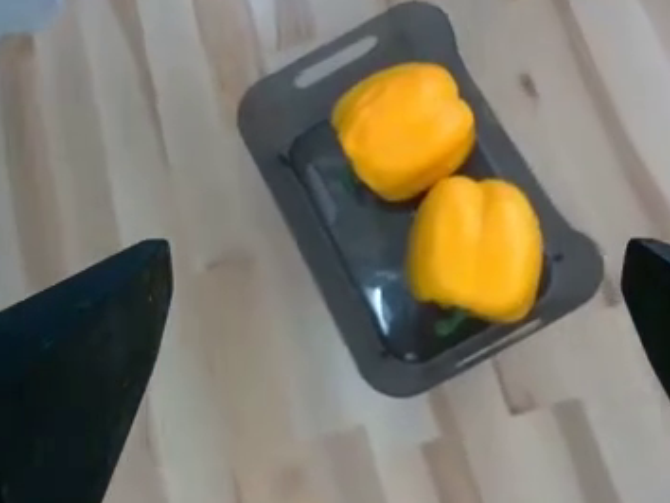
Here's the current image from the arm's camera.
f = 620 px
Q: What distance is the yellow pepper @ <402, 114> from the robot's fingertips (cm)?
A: 25.1 cm
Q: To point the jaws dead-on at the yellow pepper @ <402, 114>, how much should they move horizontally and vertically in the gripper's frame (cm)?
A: 1.5 cm right, then 3.8 cm down
